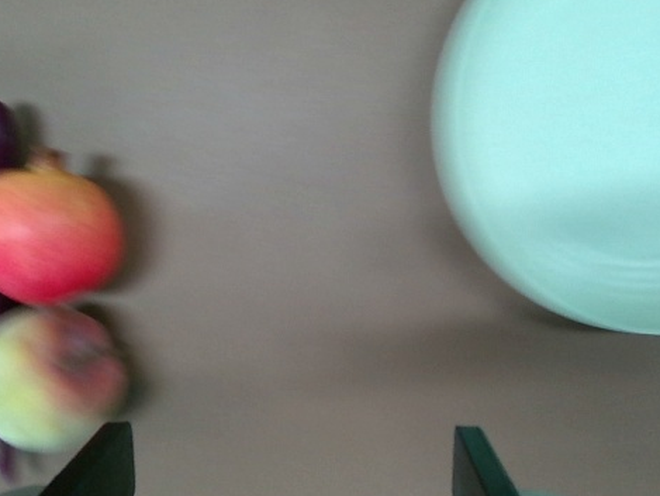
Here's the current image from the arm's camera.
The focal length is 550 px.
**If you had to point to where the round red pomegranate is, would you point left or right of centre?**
left

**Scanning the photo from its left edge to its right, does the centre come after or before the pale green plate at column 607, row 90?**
before

